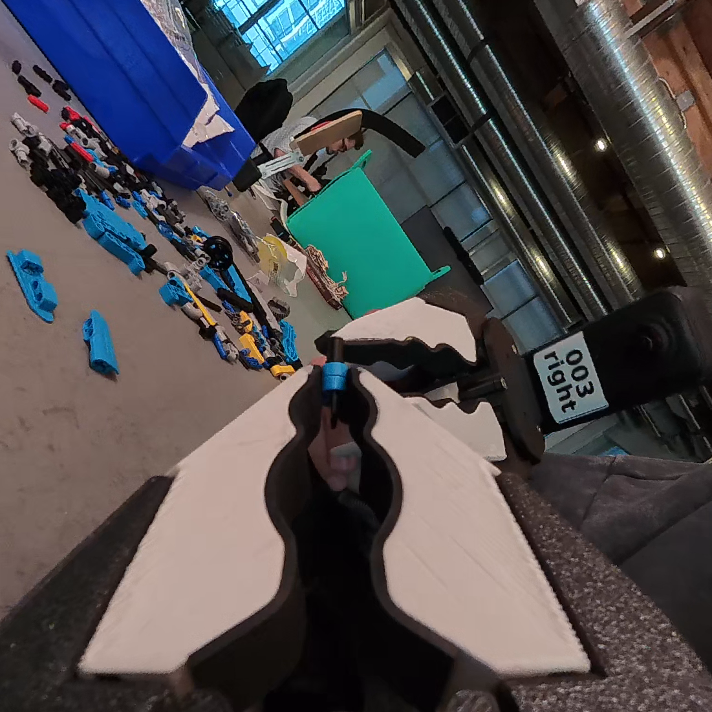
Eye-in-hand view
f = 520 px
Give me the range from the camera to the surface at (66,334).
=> Roughly 24.9 centimetres
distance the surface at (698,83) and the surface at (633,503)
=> Roughly 458.9 centimetres
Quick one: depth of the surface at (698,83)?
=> Roughly 392.7 centimetres
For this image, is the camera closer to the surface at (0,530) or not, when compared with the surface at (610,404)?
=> Yes
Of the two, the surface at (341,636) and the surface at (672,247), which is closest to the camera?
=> The surface at (341,636)
